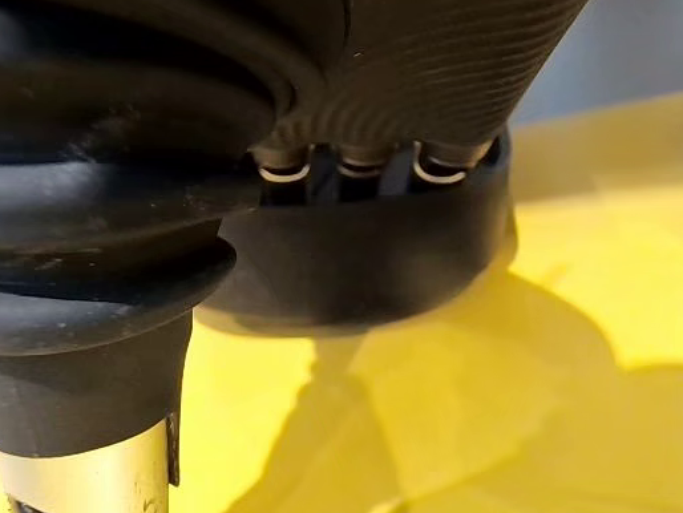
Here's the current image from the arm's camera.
Tell me the distance from the viewpoint to the spot at pixel x=436, y=27.

0.065 m

At what distance from the camera does the spot at pixel x=67, y=391 appear?

0.055 m

Less than 0.019 m from the camera: is that where the spot at pixel x=37, y=33 is? Answer yes or no.

no

Is the spot at pixel x=8, y=259 set back farther from the camera than the spot at pixel x=318, y=366? Answer yes or no.

no

Distance of the spot at pixel x=577, y=481 from the lens?

0.094 m

is the spot at pixel x=269, y=493 closer than 0.13 m to the camera
Answer yes or no.

yes

need distance the spot at pixel x=37, y=33 to the spot at pixel x=577, y=481

0.126 m

